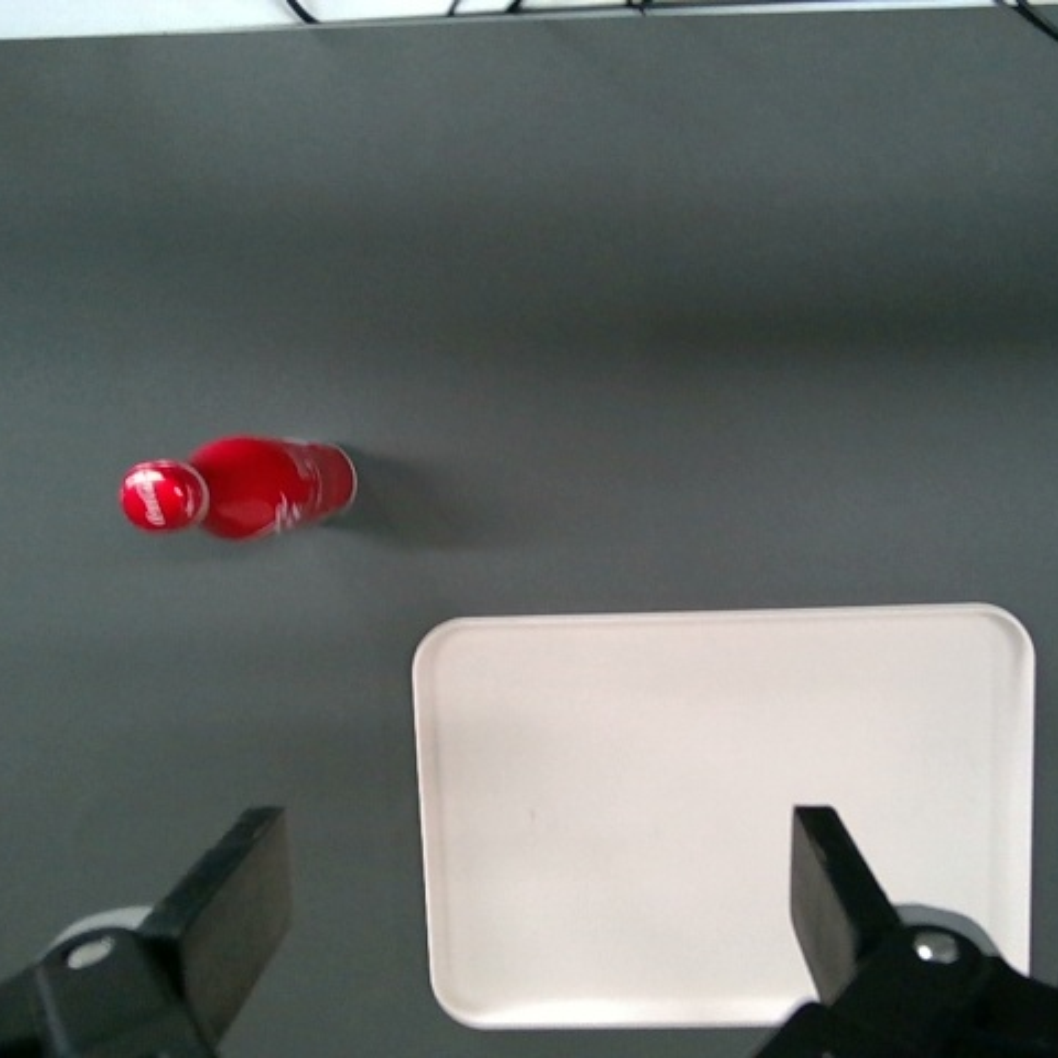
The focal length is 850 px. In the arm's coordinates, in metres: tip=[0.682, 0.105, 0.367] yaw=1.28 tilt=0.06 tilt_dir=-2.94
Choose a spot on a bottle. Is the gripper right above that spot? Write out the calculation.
Bottle: at (245, 486)
Where the gripper would land: (590, 573)
Error right in the image ≈ -0.154 m
Error up in the image ≈ 0.059 m
Image right, in the arm's axes = (cos(yaw), sin(yaw)) = (cos(1.28), sin(1.28)) = (0.287, 0.958)
Image up, in the arm's axes = (-sin(yaw), cos(yaw)) = (-0.958, 0.287)
Move = error right × image right + error up × image up = -0.154 × (0.287, 0.958) + 0.059 × (-0.958, 0.287) = (-0.101, -0.131) m
New position = tip + move = (0.682, 0.105) + (-0.101, -0.131) = (0.581, -0.026) m
Distance to move = √((-0.101)² + (-0.131)²) = 0.165 m
Lined up (within 0.02 m)? 0.165 ≥ 0.02, so no
